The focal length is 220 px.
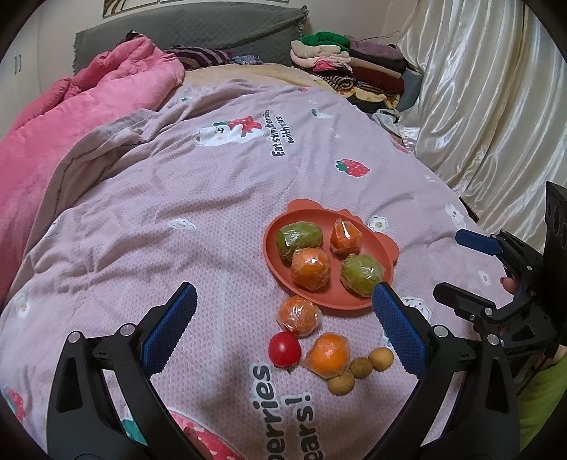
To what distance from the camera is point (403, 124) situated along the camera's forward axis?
1229 mm

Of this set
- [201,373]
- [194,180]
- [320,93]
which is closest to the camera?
[201,373]

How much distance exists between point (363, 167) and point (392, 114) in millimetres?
1342

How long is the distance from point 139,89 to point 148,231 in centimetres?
49.0

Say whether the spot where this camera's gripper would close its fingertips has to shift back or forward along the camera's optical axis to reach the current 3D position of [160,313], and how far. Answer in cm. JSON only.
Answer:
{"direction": "back", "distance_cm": 5.3}

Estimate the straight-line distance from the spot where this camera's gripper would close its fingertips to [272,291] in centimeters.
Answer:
9.5

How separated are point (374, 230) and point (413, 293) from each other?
106mm

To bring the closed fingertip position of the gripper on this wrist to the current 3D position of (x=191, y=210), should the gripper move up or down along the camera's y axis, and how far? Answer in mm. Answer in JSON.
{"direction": "up", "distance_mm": 55}

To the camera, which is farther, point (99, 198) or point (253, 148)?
point (253, 148)

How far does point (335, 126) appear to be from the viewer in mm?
538

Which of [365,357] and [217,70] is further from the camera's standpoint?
[217,70]

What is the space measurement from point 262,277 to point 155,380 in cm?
15.5

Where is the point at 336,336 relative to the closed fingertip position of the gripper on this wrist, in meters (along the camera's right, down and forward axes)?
(0.047, 0.063, 0.041)

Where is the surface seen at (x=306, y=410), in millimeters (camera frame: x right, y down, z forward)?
(20, 166, 144)

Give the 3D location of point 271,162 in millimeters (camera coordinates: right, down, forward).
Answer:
(-21, -109, 359)

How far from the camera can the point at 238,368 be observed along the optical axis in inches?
6.22

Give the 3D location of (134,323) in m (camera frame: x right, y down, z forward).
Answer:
(-0.144, 0.093, 0.159)

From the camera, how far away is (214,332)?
0.576 ft

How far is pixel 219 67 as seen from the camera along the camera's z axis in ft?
3.644

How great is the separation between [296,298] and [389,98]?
184.3 centimetres

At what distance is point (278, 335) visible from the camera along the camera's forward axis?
0.174 meters

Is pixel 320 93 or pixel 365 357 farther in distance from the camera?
pixel 320 93

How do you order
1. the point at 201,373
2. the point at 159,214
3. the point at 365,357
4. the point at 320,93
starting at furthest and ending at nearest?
the point at 320,93, the point at 159,214, the point at 365,357, the point at 201,373

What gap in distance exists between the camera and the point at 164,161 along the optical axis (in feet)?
1.036

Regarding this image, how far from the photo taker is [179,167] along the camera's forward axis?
306 millimetres

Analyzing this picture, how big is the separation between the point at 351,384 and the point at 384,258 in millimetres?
153

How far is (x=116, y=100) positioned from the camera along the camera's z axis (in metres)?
0.331
